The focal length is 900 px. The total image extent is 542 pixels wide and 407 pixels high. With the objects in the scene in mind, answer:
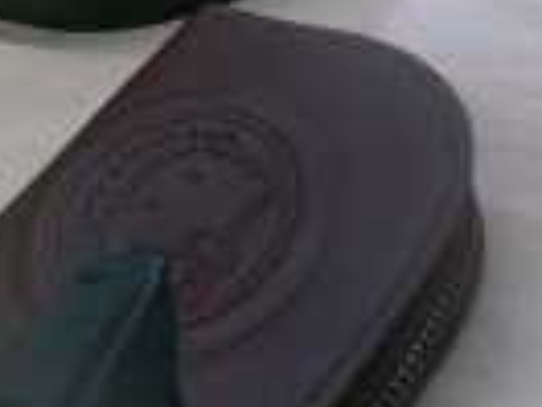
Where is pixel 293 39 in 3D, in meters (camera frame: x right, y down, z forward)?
(0.005, -0.033, 0.183)

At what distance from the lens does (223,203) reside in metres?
0.161

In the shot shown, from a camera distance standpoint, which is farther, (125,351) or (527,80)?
(527,80)

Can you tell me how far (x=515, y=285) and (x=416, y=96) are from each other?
0.136ft

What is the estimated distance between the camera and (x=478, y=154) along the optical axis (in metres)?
0.193

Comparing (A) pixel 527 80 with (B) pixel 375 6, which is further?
(B) pixel 375 6

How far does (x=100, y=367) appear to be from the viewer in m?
0.078

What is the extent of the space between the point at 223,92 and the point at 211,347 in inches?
2.23

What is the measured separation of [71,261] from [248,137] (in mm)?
39

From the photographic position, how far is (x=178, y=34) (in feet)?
0.644

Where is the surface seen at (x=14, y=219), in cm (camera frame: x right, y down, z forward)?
(-4.8, 0.3, 17.5)

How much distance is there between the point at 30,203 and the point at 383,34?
99mm

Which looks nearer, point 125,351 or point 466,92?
point 125,351

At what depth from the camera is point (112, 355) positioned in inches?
3.17

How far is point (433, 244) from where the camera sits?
144 millimetres

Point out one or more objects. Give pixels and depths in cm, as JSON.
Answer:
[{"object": "brown leather pouch", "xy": [215, 261], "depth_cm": 15.5}]

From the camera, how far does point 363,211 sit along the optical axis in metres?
0.152

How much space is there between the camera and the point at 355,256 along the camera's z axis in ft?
0.480
